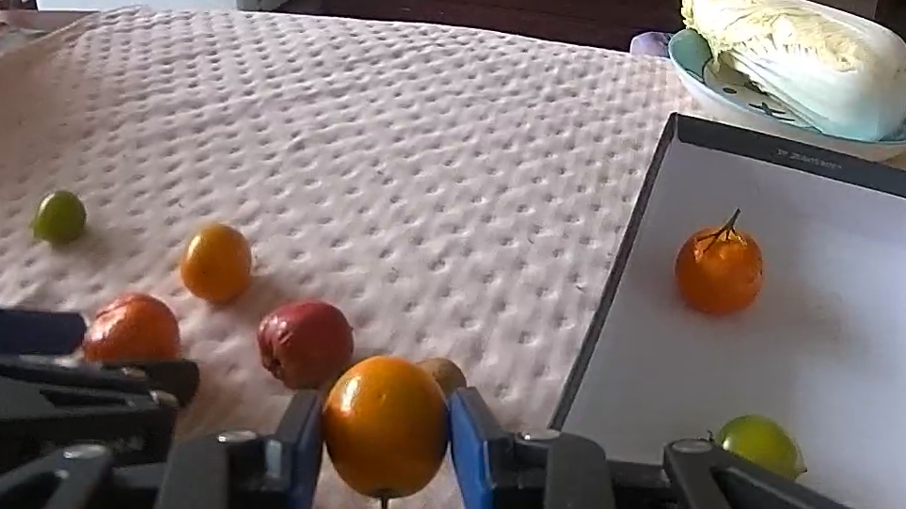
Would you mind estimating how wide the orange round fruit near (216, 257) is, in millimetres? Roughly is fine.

31

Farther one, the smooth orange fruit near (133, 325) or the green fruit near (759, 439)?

smooth orange fruit

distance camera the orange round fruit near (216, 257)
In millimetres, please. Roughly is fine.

295

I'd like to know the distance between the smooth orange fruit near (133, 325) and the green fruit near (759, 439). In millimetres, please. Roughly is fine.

226

